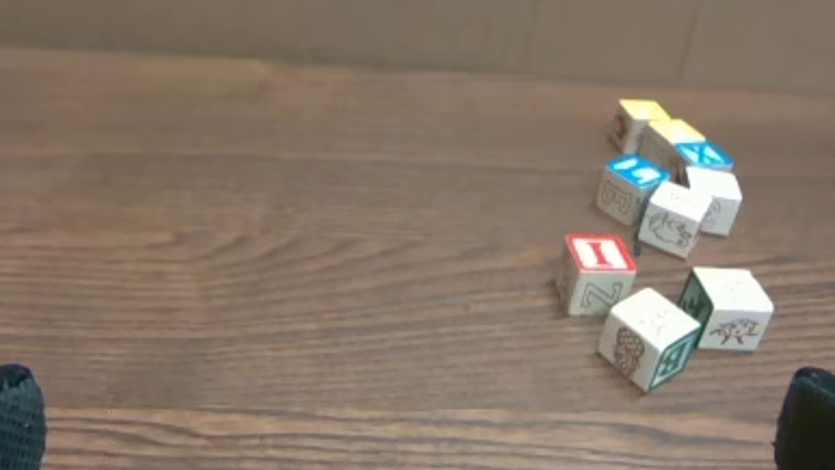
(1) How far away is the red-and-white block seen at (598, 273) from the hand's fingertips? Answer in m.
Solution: 0.27 m.
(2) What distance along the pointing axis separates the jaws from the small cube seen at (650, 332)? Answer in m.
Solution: Roughly 0.18 m.
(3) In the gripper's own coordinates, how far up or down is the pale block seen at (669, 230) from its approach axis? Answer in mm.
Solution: The up/down move of the end effector in its own frame that lines it up with the pale block seen at (669, 230) is 146 mm down.
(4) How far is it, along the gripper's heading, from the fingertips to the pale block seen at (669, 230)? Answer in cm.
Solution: Approximately 28 cm.
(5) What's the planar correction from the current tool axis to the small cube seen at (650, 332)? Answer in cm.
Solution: It's 11 cm to the right and 14 cm down.
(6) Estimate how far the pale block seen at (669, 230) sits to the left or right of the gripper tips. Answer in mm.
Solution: Roughly 157 mm to the right.
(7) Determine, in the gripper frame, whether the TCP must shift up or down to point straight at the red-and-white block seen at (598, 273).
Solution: You'd move down.
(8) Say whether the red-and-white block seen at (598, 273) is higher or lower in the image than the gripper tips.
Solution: The red-and-white block seen at (598, 273) is higher in the image.
